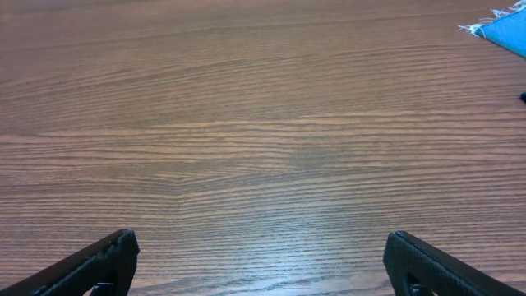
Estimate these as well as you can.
Prompt: Along the gripper's forward direction, how far do the fingertips have left to the blue fabric near <505, 32>, in m? Number only.
Response: 0.310

Prompt: Please report the up or down distance, in the wrist camera image, between the gripper's pointing line and the blue fabric near <505, 32>. In m, please.
Response: up by 0.063

Prompt: To get my fingers lined up with the blue fabric near <505, 32>, which way and how far do I move sideways, in m?
Response: right by 0.319

